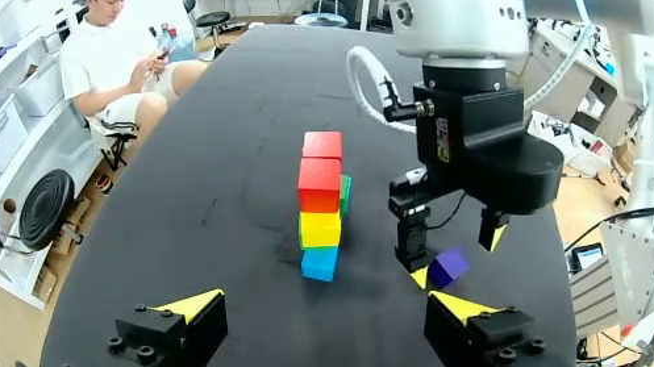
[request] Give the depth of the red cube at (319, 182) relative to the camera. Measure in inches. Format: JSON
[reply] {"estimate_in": 7.9}
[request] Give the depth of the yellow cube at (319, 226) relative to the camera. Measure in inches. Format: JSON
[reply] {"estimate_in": 8.4}
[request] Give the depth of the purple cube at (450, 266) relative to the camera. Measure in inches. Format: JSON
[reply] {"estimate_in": 10.0}
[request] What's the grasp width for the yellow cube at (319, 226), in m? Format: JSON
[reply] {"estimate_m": 0.031}
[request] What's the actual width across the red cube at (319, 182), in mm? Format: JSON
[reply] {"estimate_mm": 30}
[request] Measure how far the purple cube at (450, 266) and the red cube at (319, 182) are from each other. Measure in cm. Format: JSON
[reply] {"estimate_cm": 16.4}
